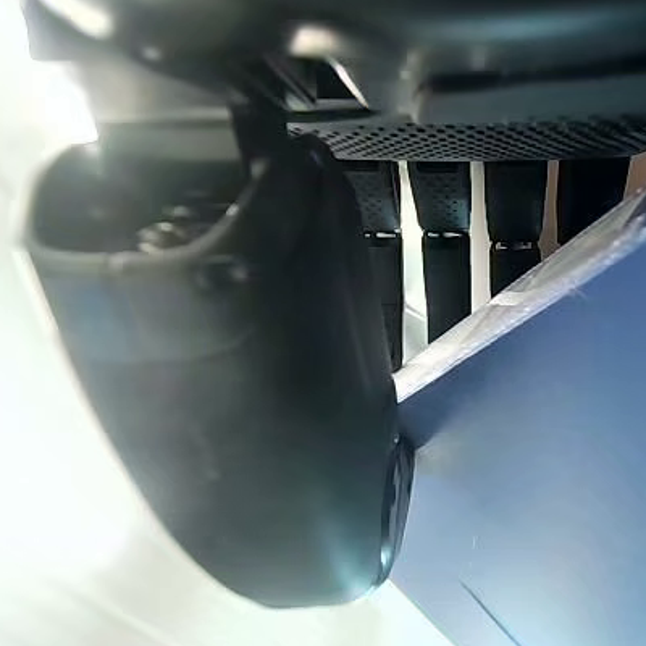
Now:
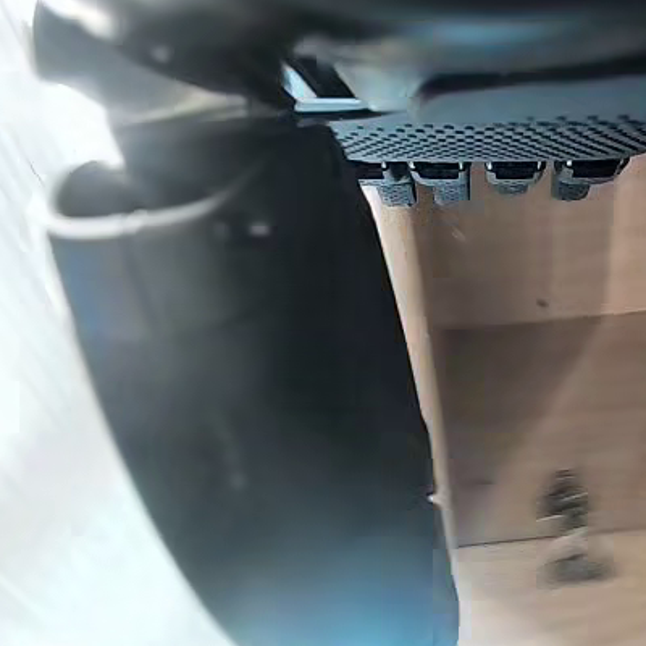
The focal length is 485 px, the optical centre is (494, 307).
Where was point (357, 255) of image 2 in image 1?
on the gripper
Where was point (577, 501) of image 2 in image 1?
out of view
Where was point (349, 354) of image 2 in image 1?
on the gripper
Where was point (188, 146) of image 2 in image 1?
moved
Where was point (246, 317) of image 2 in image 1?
on the gripper
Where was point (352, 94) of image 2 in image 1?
on the gripper
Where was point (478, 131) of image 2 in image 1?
on the gripper
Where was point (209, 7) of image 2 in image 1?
on the gripper
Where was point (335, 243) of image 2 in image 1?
on the gripper
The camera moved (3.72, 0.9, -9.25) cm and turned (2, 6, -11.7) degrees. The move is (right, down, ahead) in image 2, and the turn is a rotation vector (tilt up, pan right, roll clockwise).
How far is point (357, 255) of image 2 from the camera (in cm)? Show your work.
Match in image 1: it moves with the camera, so can't triangulate
Depth by eye ≈ 6.9 cm
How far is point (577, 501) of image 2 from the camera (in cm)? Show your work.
Match in image 1: out of view, so can't triangulate
Depth by eye ≈ 46.3 cm
